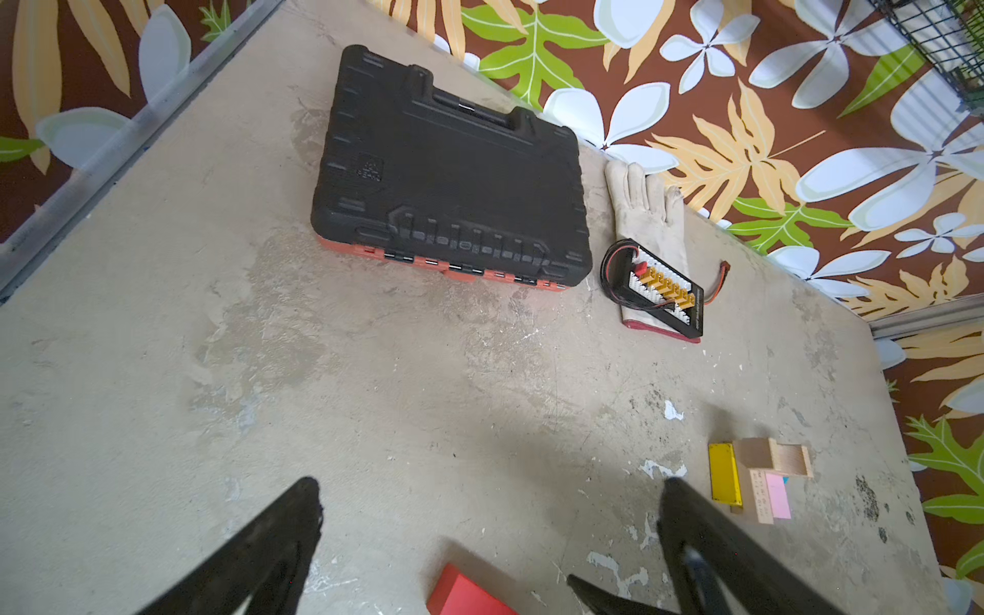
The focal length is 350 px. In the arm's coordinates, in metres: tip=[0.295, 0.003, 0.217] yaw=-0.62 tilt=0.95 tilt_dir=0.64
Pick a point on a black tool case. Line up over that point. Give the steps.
Black tool case: at (452, 175)
Going straight down, the gripper lands at: (380, 483)
Offset right in the picture ≈ 0.026 m
Offset up in the picture ≈ 0.239 m
Picture right, in the arm's axes = (cos(yaw), sin(yaw)) = (cos(-0.62), sin(-0.62)) = (0.814, -0.581)
Picture up, in the arm's axes = (-sin(yaw), cos(yaw)) = (0.581, 0.814)
Move = offset right · picture right + offset up · picture up = 0.026 · (0.814, -0.581) + 0.239 · (0.581, 0.814) = (0.160, 0.179) m
Goal = tip + move = (0.295, 0.003) + (0.160, 0.179) = (0.455, 0.182) m
Distance to move = √(0.160² + 0.179²) = 0.240 m
Lined up before moving (within 0.02 m)? 0.240 ≥ 0.02, so no
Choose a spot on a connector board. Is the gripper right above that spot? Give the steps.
Connector board: at (662, 288)
Going straight down, the gripper lands at: (380, 483)
Offset right in the picture ≈ 0.305 m
Offset up in the picture ≈ 0.196 m
Picture right, in the arm's axes = (cos(yaw), sin(yaw)) = (cos(-0.62), sin(-0.62)) = (0.814, -0.581)
Picture up, in the arm's axes = (-sin(yaw), cos(yaw)) = (0.581, 0.814)
Move = offset right · picture right + offset up · picture up = 0.305 · (0.814, -0.581) + 0.196 · (0.581, 0.814) = (0.362, -0.018) m
Goal = tip + move = (0.295, 0.003) + (0.362, -0.018) = (0.657, -0.015) m
Distance to move = √(0.362² + (-0.018)²) = 0.362 m
Lined up (within 0.02 m)? 0.362 ≥ 0.02, so no
